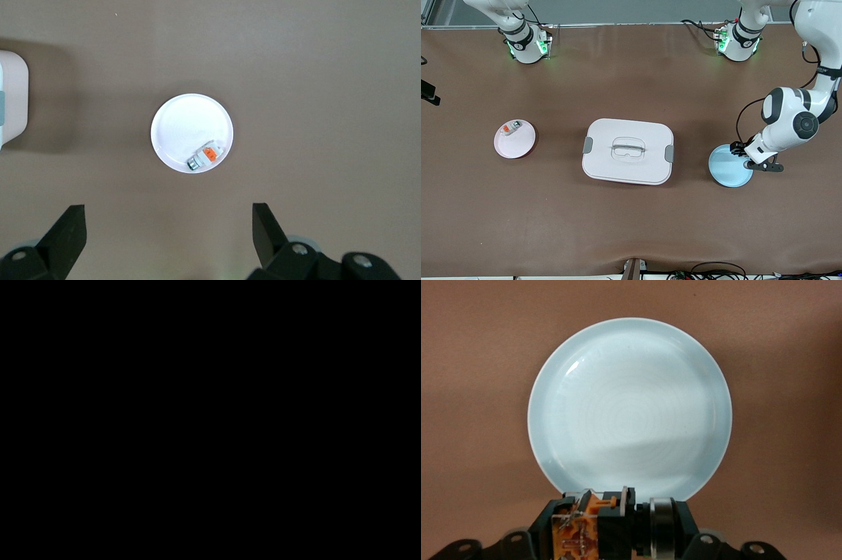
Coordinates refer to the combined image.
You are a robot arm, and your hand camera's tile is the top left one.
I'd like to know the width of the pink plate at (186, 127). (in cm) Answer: 18.4 centimeters
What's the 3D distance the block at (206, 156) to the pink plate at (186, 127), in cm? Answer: 7.9 centimeters
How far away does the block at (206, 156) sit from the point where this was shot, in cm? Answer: 63.6 centimeters
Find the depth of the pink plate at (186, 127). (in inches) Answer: 25.4 inches
